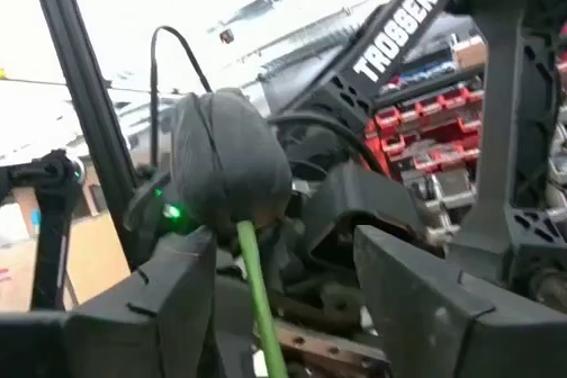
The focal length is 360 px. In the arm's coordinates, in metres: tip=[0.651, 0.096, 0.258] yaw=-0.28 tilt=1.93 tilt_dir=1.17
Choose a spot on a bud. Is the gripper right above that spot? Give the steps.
Bud: pixel (226, 164)
Going straight down, the gripper lands at: (283, 239)
Gap right in the picture ≈ -0.009 m
Gap up in the picture ≈ -0.004 m
Picture right, in the arm's axes = (cos(yaw), sin(yaw)) = (cos(-0.28), sin(-0.28)) = (0.961, -0.276)
Picture up, in the arm's axes = (-sin(yaw), cos(yaw)) = (0.276, 0.961)
Move = gap right · picture right + gap up · picture up = -0.009 · (0.961, -0.276) + (-0.004) · (0.276, 0.961) = (-0.010, -0.001) m
New position = tip + move = (0.651, 0.096) + (-0.010, -0.001) = (0.641, 0.095) m
Length of the move = √((-0.010)² + (-0.001)²) = 0.010 m
Lined up (within 0.02 m)? 0.010 < 0.02, so yes
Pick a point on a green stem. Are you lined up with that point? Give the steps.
Green stem: pixel (259, 288)
Going straight down, the gripper lands at: (283, 239)
Gap right in the picture ≈ -0.012 m
Gap up in the picture ≈ -0.006 m
Picture right, in the arm's axes = (cos(yaw), sin(yaw)) = (cos(-0.28), sin(-0.28)) = (0.961, -0.276)
Picture up, in the arm's axes = (-sin(yaw), cos(yaw)) = (0.276, 0.961)
Move = gap right · picture right + gap up · picture up = -0.012 · (0.961, -0.276) + (-0.006) · (0.276, 0.961) = (-0.013, -0.002) m
New position = tip + move = (0.651, 0.096) + (-0.013, -0.002) = (0.638, 0.094) m
Length of the move = √((-0.013)² + (-0.002)²) = 0.013 m
Lined up (within 0.02 m)? 0.013 < 0.02, so yes
